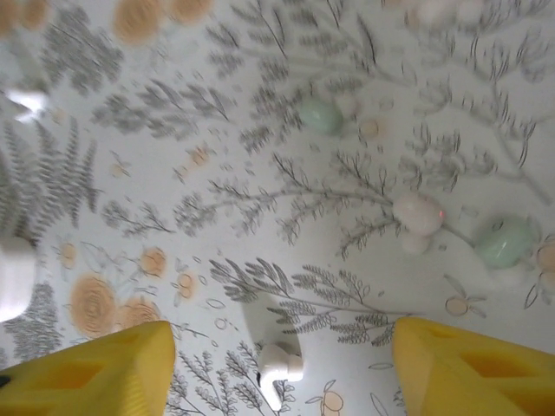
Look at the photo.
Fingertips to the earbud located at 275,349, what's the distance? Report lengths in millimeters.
80 mm.
